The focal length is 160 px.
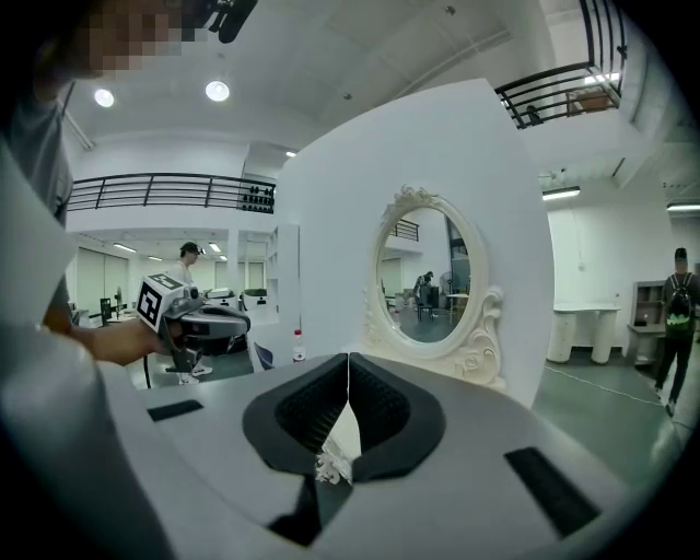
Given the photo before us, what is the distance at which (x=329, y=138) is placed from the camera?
1.29 m

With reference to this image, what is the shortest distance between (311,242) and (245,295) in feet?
6.56

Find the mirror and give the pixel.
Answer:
(432, 275)

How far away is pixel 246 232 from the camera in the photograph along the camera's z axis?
3.30 metres

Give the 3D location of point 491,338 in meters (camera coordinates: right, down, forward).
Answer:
(0.426, 0.189, 0.400)

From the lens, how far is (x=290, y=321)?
180.1 cm

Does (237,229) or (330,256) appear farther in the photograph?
(237,229)

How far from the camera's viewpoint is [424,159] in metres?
0.56

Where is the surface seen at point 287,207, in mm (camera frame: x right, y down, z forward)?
(-1014, -1089, 2396)

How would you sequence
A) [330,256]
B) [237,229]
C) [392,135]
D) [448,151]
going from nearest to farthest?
[448,151], [392,135], [330,256], [237,229]

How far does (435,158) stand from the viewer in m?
0.52

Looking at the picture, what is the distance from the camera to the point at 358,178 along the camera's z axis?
936 millimetres

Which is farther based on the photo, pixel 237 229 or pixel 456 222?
pixel 237 229

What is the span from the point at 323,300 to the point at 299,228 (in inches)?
40.01

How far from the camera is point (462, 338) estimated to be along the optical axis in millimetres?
476

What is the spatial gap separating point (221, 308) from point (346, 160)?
47.75 inches

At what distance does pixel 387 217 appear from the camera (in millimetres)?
726

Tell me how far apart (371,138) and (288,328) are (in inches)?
75.40
